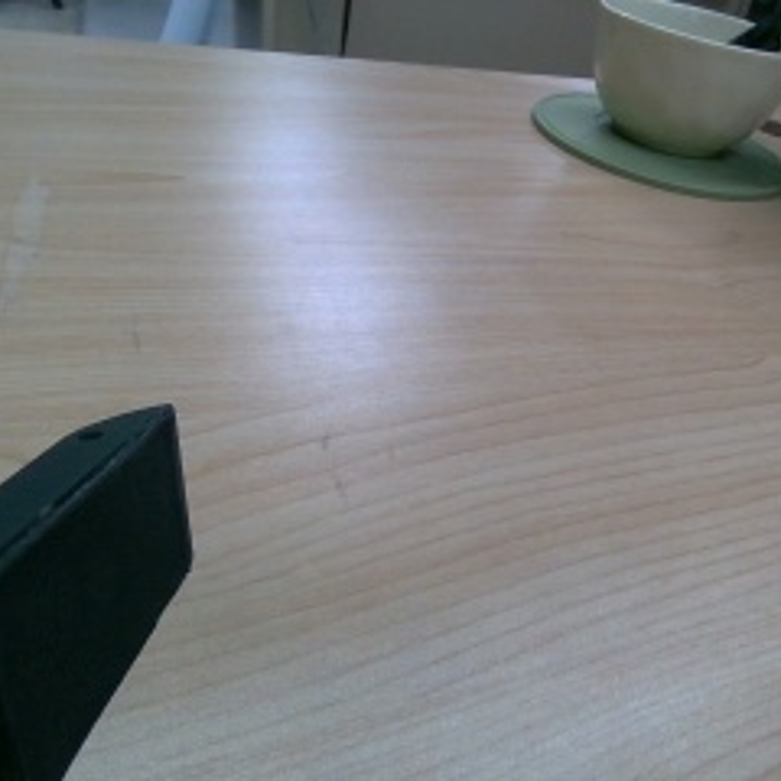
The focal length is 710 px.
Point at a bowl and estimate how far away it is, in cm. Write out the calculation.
Pixel: (691, 89)
Opposite edges: (598, 59), (775, 103)
Size in the image = √((775 − 598)² + (103 − 59)²) = 182 px
Actual size ≈ 9.8 cm
Depth = focal length × actual size / size in the image = 710 × 9.8 / 182 = 38.2 cm
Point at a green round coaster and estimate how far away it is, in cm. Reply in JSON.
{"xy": [746, 174], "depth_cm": 41.0}
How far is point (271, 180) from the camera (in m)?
0.297
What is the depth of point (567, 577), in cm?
16.3
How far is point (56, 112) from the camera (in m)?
0.310
